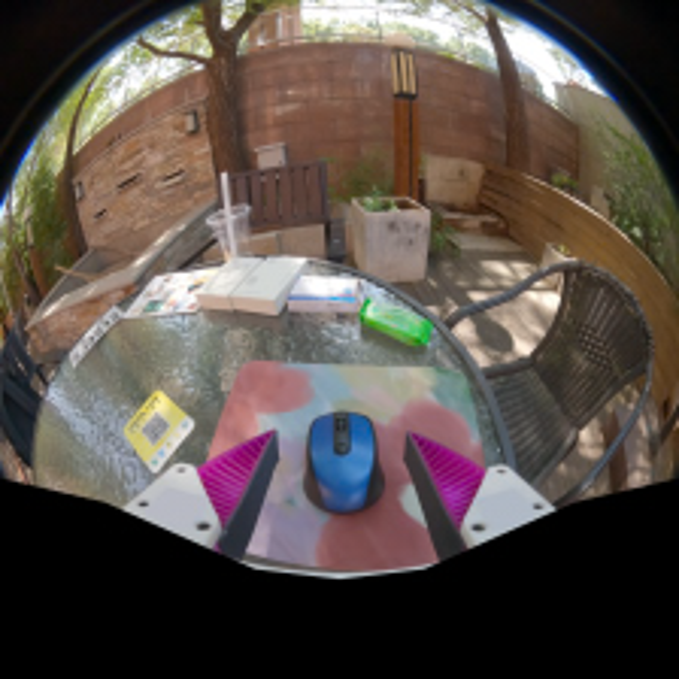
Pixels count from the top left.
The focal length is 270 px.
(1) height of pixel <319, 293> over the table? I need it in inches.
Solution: 0.6 inches.
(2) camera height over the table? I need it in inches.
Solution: 8.8 inches.
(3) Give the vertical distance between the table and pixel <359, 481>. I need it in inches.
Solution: 1.4 inches.
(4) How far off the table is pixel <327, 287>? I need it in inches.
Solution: 0.6 inches.
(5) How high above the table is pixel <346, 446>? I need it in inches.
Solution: 1.5 inches.
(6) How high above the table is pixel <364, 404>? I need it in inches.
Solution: 0.0 inches.
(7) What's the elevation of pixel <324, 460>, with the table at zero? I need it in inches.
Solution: 1.4 inches.
